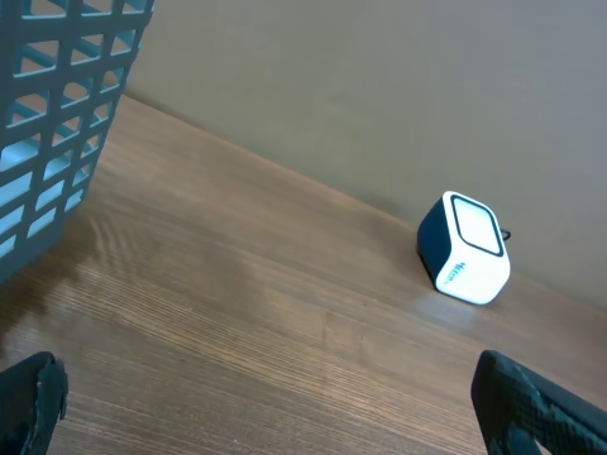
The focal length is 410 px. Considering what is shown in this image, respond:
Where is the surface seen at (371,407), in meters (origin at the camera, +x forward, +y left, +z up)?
(0.322, -0.052, -0.140)

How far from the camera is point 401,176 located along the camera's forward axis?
2.111 ft

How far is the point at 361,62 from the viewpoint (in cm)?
56.0

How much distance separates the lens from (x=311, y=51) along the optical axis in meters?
0.554

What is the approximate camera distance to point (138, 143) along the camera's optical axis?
1.584 ft

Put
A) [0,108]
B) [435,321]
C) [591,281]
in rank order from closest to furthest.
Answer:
1. [0,108]
2. [435,321]
3. [591,281]

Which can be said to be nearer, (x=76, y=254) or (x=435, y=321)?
(x=76, y=254)

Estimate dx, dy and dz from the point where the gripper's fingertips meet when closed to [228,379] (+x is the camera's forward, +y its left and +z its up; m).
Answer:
(0.185, 0.043, -0.072)

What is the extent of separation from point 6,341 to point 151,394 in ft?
0.297

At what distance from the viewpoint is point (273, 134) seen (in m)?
0.613

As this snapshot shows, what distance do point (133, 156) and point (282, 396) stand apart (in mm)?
316

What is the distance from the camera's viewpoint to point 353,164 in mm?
635

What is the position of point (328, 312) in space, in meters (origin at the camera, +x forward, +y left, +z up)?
(0.390, -0.022, -0.080)

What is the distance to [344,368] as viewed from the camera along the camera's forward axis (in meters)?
0.342

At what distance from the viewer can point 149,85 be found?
0.580 m

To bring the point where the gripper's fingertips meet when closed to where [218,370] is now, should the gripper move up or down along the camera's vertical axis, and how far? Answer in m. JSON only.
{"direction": "down", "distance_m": 0.066}

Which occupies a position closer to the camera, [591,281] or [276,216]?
[276,216]

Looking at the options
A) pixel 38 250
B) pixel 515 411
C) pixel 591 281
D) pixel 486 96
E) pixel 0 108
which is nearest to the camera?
pixel 515 411

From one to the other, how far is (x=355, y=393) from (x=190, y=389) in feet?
0.438

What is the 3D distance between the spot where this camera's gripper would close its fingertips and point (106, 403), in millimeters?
182

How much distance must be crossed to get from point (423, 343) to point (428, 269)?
0.484ft

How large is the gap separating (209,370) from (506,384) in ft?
0.757

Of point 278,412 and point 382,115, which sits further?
point 382,115

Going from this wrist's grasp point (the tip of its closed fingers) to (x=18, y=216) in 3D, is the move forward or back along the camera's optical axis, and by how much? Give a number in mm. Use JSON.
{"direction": "forward", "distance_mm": 122}

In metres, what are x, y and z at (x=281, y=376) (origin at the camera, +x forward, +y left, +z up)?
(0.305, 0.017, -0.111)

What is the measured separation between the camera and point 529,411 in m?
0.078

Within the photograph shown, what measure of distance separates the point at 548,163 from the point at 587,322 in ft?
0.836
